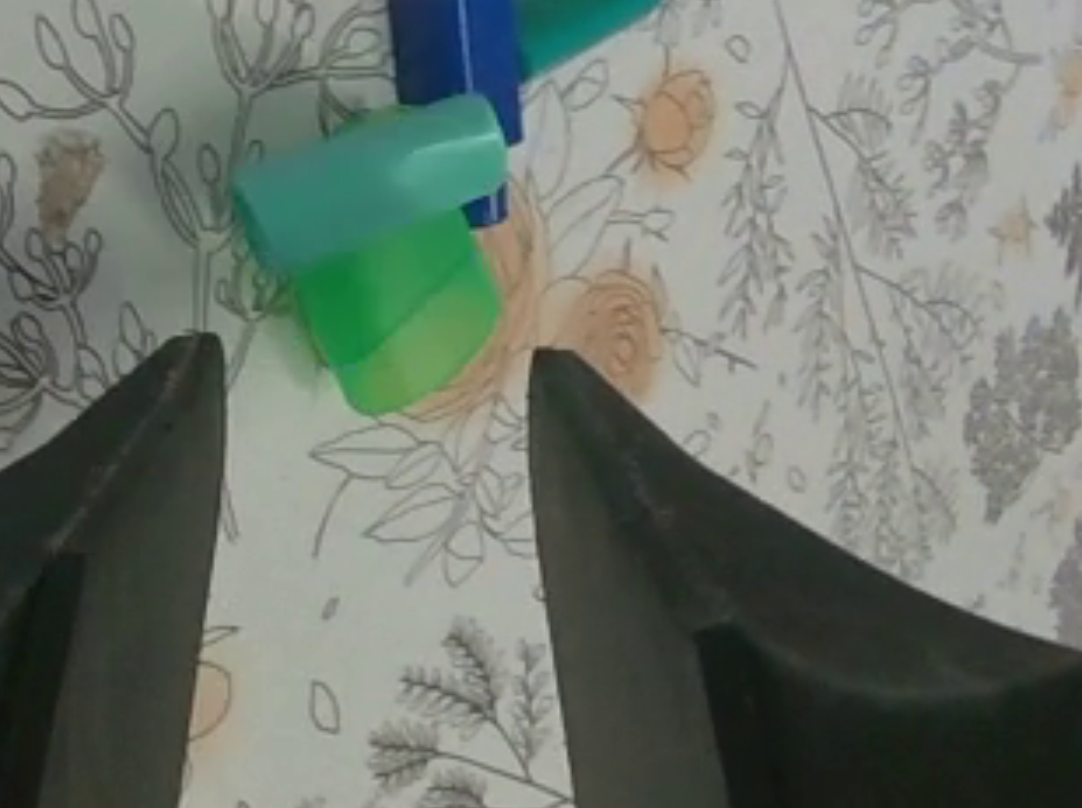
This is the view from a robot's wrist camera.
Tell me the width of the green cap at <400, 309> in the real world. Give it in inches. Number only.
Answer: 0.9
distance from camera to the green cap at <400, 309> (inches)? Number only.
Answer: 6.6
